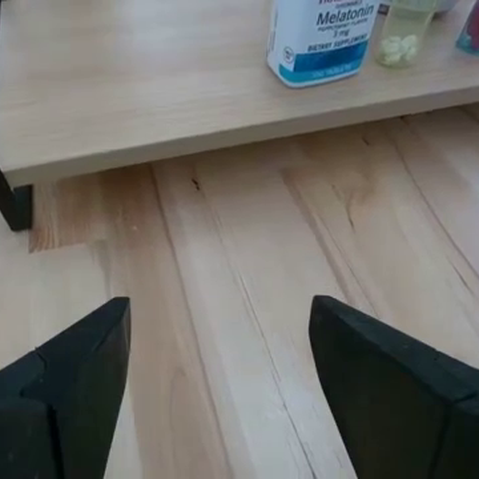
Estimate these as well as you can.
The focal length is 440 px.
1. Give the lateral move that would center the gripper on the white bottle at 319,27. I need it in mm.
Right: 55 millimetres.
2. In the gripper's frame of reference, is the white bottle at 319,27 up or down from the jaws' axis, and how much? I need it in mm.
Up: 80 millimetres.
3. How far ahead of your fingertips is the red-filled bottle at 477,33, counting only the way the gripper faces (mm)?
189 millimetres.
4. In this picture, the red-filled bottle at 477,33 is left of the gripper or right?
Right.
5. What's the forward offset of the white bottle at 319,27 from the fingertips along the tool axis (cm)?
15 centimetres.
